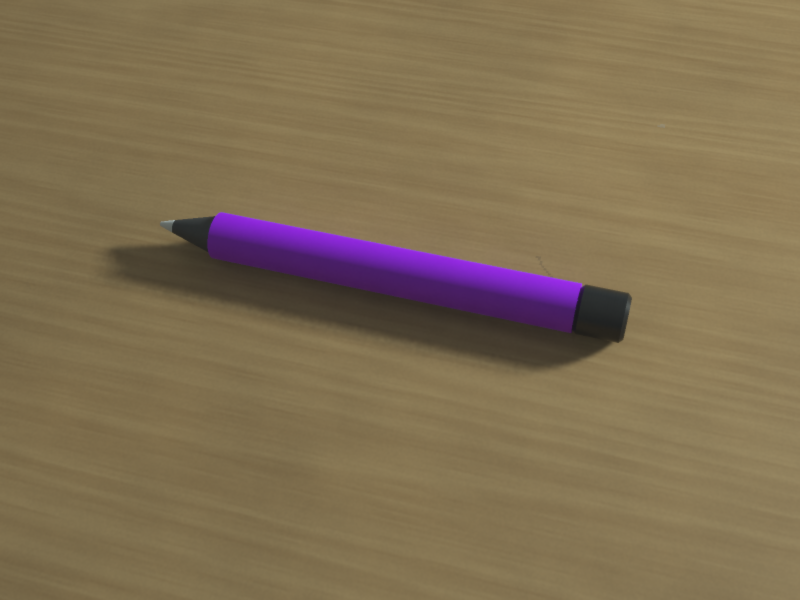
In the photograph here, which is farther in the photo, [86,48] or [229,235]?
[86,48]

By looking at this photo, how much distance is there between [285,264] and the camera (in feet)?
0.854

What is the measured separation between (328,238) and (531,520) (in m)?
0.087

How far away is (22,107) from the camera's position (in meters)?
0.313

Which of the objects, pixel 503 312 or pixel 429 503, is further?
pixel 503 312

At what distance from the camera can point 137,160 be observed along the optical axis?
0.973 feet

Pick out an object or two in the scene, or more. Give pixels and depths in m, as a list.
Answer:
- marker (411, 274): 0.252 m

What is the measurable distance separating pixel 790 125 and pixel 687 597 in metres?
0.146

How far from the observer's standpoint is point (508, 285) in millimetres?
247

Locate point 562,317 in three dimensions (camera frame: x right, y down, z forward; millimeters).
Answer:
(39, 4, 244)

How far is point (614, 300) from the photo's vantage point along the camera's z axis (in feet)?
0.795

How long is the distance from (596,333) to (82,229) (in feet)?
0.471

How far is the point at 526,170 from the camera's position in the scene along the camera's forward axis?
285 millimetres

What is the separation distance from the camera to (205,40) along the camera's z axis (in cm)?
32.6

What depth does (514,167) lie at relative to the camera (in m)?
0.286

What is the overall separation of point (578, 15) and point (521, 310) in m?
0.123

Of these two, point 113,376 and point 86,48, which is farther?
point 86,48

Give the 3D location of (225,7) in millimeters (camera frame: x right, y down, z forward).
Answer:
(-58, -97, 336)
